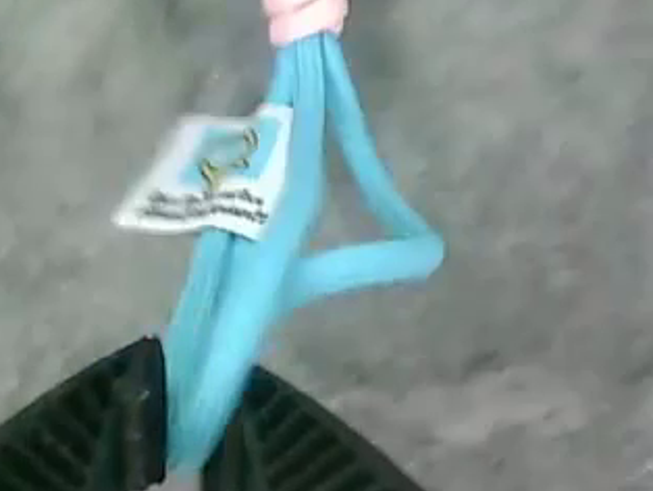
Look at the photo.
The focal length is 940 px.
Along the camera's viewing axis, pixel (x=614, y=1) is 21.6 cm out.
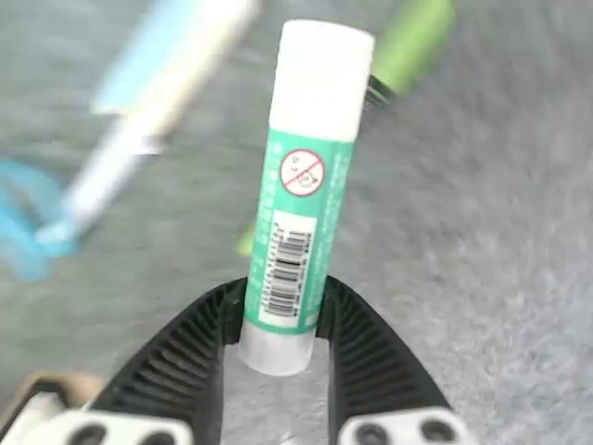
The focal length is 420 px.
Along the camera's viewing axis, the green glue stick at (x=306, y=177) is 10.1 cm out.
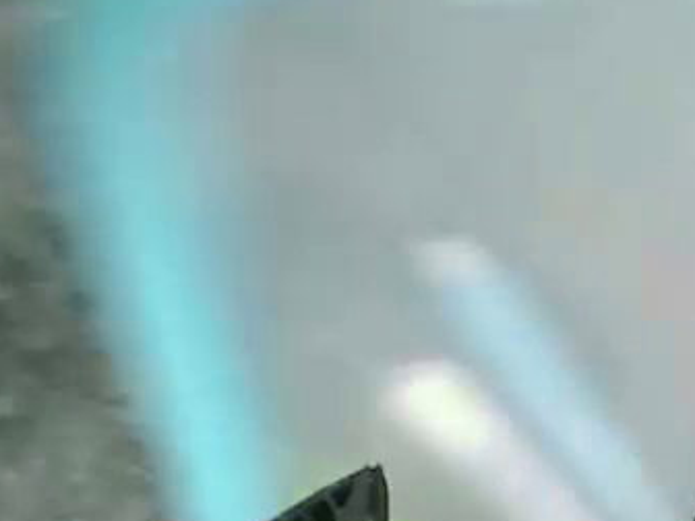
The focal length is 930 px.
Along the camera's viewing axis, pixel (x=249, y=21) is 20.9 cm out.
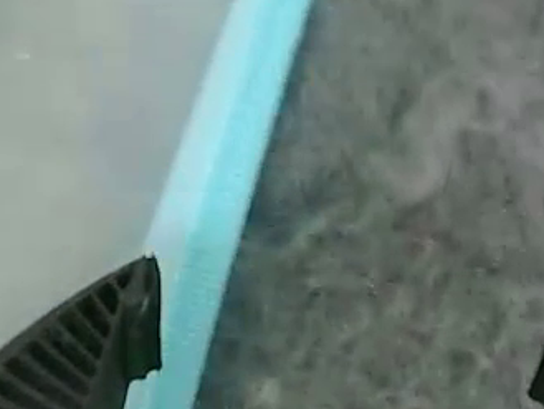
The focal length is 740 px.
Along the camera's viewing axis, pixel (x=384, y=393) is 16.7 cm out.
